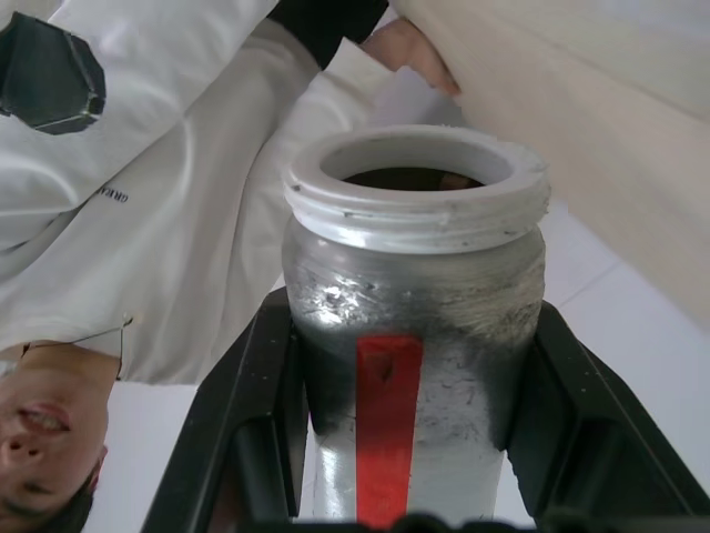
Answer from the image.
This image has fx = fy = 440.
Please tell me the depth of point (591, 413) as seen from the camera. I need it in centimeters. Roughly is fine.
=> Around 6cm
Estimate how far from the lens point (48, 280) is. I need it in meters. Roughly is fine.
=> Around 0.49m
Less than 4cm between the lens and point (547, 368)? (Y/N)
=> N
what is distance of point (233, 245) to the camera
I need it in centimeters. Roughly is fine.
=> Around 62cm
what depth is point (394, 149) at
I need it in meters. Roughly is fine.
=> Around 0.08m
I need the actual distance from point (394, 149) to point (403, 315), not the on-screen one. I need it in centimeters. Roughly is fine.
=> Around 3cm
